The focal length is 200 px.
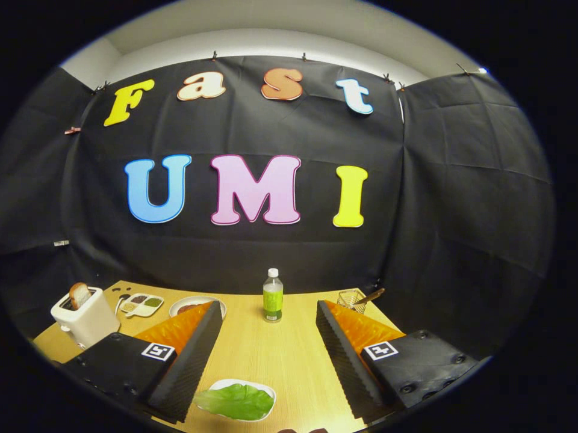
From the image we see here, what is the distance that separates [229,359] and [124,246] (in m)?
0.717

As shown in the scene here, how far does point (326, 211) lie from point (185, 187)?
56.8cm

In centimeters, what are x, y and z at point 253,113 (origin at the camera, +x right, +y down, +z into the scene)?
(-13.4, -48.4, 69.6)

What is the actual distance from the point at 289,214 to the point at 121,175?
77.5cm

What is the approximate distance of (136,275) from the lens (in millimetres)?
676

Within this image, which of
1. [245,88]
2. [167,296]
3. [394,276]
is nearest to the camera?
[167,296]

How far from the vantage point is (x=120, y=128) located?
0.587 meters

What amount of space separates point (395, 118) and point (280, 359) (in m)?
1.249

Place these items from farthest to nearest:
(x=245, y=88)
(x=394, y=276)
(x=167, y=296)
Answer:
(x=394, y=276)
(x=245, y=88)
(x=167, y=296)

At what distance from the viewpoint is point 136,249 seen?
66.4 centimetres

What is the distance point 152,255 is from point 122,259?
0.200 metres

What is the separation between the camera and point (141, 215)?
0.655 m

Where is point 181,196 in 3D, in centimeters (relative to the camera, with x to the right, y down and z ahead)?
(-41.2, -9.1, 68.0)

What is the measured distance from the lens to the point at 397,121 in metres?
0.814

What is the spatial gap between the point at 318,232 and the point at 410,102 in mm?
1008

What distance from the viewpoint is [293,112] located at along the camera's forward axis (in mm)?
724

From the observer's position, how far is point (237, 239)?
73.4cm

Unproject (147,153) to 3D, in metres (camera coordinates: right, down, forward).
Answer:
(-0.589, -0.319, 0.635)

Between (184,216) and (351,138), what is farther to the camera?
(351,138)

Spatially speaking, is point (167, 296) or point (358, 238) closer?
point (167, 296)

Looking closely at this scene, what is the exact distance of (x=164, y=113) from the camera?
627mm

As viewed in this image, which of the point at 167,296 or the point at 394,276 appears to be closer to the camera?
the point at 167,296

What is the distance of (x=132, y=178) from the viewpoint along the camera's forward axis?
63.1 cm
